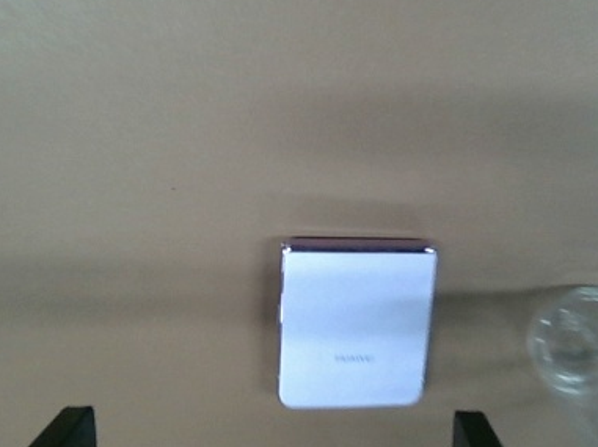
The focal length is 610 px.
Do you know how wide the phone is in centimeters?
7.7
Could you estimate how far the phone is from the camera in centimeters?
30.5
